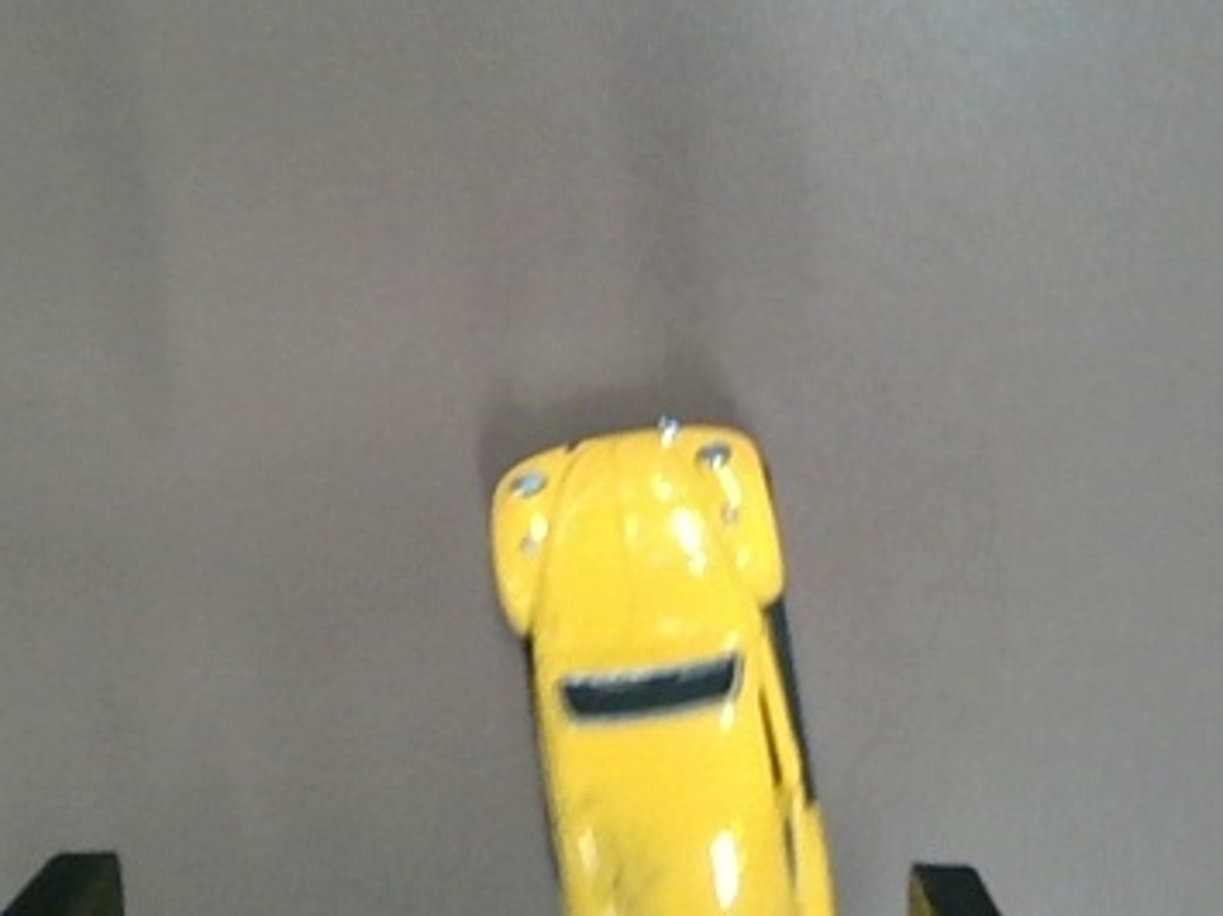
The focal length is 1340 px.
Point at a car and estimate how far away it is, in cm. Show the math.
Pixel: (632, 538)
Edges: (541, 761), (800, 720)
Apparent span = √((800 − 541)² + (761 − 720)²) = 262 px
True span ≈ 4.4 cm
Depth = focal length × true span ÷ apparent span = 1340 × 4.4 ÷ 262 = 22.5 cm
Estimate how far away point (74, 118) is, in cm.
23.1
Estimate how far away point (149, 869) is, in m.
0.248
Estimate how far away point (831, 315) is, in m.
0.229
